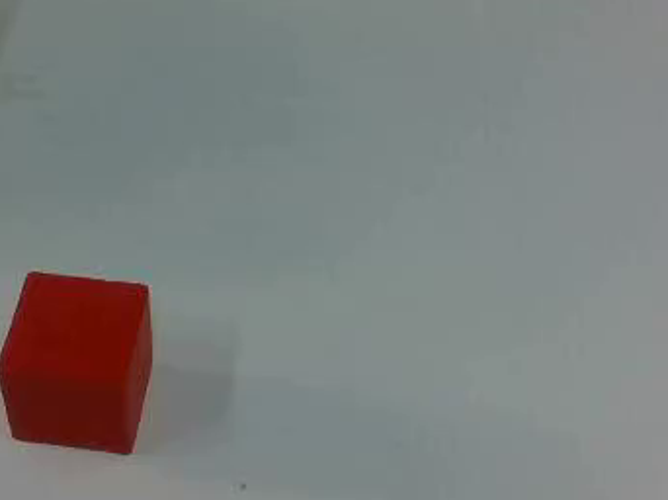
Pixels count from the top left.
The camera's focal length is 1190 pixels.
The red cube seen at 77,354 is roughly 0.06m across.
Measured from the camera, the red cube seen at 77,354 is 0.43m away.
